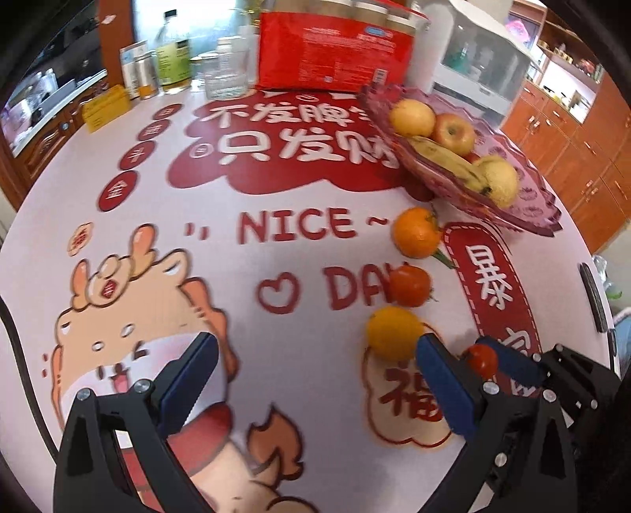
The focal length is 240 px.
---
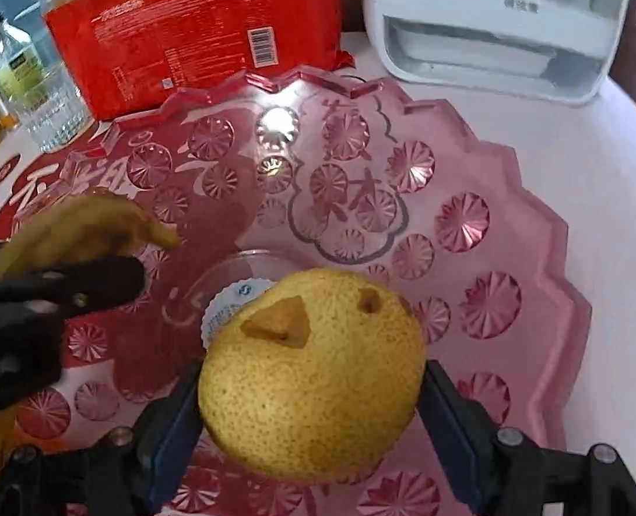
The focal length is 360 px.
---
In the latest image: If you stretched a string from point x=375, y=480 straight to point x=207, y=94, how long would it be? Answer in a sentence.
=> It's about 22.4 centimetres.
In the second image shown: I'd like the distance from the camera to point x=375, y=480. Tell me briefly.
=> Roughly 10.7 centimetres from the viewpoint.
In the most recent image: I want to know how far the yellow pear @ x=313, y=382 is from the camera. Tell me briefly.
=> 8.1 centimetres.
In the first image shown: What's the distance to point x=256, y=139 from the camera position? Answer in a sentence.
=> That's 24.6 centimetres.
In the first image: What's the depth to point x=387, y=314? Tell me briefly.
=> Estimated at 13.3 centimetres.
